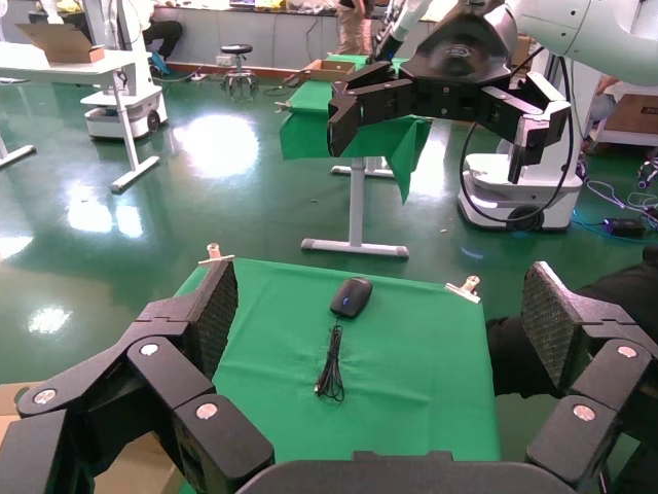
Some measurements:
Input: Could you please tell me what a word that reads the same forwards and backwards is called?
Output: A palindrome
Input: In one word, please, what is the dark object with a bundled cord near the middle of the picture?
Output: Mouse
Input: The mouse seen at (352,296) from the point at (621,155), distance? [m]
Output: The straight-line distance between the mouse seen at (352,296) and the point at (621,155) is 3.69m.
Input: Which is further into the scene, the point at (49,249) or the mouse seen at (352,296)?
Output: Of the point at (49,249) and the mouse seen at (352,296), the more remote from the camera is the point at (49,249).
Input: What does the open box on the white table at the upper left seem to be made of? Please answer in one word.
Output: Cardboard
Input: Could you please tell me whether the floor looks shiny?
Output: Yes, it does.
